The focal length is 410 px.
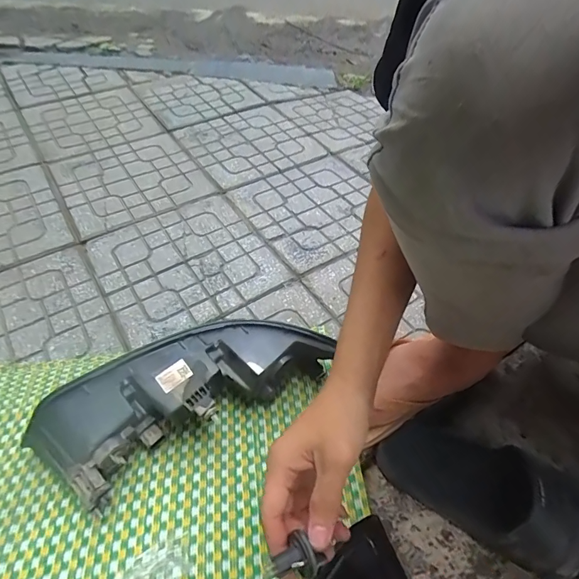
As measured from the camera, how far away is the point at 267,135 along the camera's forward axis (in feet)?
3.323

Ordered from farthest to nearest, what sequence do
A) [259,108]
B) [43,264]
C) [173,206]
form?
1. [259,108]
2. [173,206]
3. [43,264]

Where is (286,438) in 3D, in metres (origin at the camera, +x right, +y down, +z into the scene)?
(-0.002, 0.126, 0.346)

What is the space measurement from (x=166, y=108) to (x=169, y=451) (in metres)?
0.917

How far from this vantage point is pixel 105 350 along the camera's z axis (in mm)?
623

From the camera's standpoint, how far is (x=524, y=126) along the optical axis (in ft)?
0.534

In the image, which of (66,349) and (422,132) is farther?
(66,349)

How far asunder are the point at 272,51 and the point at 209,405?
4.504 ft

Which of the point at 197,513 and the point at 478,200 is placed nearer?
the point at 478,200

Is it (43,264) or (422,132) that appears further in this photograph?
(43,264)

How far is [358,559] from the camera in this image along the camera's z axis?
14.15 inches

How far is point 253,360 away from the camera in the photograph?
514mm

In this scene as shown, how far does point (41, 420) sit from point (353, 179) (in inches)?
28.77

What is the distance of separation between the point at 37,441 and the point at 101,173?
0.626 metres

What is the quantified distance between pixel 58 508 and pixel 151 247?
0.445m

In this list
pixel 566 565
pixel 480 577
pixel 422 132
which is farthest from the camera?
pixel 480 577

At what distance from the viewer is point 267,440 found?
52.2 cm

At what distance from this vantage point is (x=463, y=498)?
459 mm

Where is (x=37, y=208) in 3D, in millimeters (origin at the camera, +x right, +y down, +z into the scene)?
(-512, -164, 828)

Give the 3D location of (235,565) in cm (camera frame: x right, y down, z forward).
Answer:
(-5.8, 29.6, 43.8)

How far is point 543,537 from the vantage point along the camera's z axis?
1.326 ft

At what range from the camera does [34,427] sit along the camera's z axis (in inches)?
18.63

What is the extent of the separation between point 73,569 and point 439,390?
0.458 m
